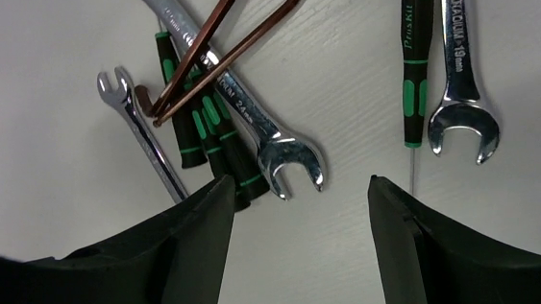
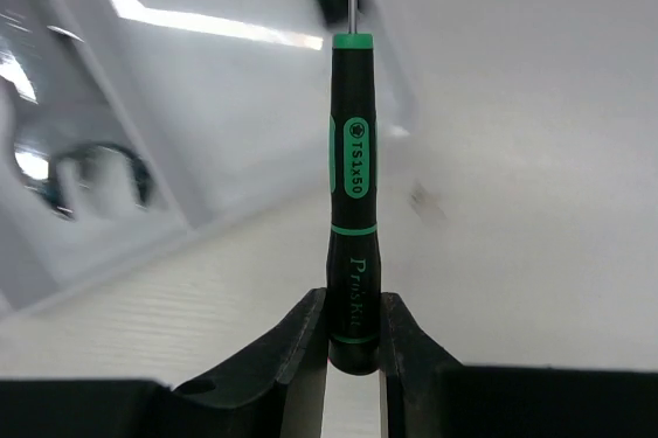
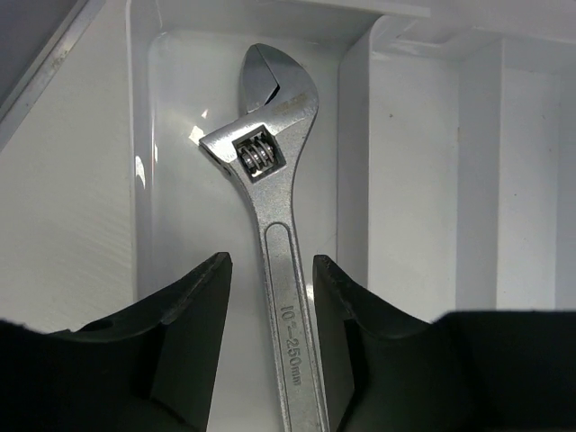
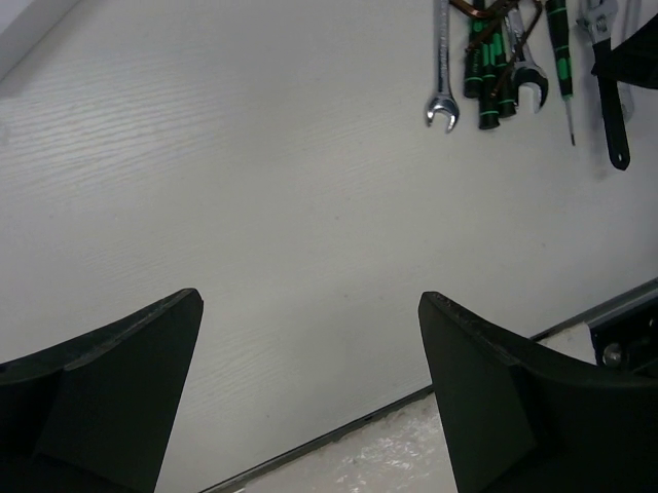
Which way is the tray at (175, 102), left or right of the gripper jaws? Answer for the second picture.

left

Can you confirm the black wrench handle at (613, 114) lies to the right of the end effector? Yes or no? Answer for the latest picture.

yes

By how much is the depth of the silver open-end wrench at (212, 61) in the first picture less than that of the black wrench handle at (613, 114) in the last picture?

153 millimetres

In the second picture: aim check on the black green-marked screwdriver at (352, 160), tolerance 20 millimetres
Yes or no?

no

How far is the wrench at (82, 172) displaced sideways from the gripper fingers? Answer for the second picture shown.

left: 120 millimetres

